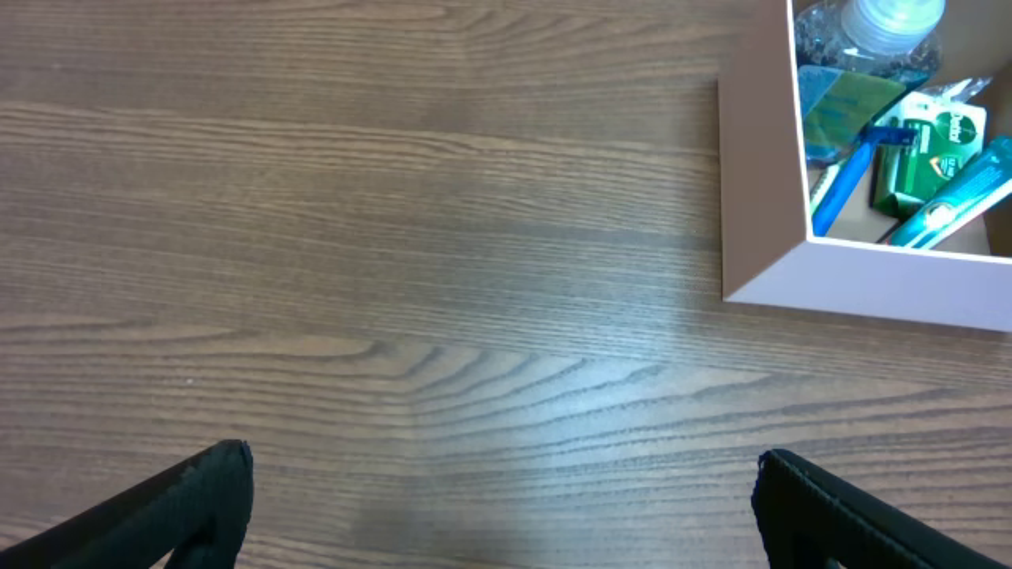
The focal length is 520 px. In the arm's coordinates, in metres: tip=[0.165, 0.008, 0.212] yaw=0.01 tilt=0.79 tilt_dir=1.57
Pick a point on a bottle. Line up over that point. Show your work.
Bottle: at (865, 40)
Going straight down, the gripper lands at: (499, 465)
Gap right in the picture: about 0.186 m
Gap up in the picture: about 0.208 m
Picture right, in the arm's axes = (cos(yaw), sin(yaw)) = (cos(0.01), sin(0.01)) = (1.000, 0.010)
Picture up, in the arm's axes = (-sin(yaw), cos(yaw)) = (-0.010, 1.000)
Move = gap right * picture right + gap up * picture up = 0.186 * (1.000, 0.010) + 0.208 * (-0.010, 1.000) = (0.184, 0.210) m
New position = tip + move = (0.165, 0.008) + (0.184, 0.210) = (0.349, 0.218) m
Length of the move = sqrt(0.184^2 + 0.210^2) = 0.279 m
Lined up before the move (within 0.02 m)? 0.279 >= 0.02, so no
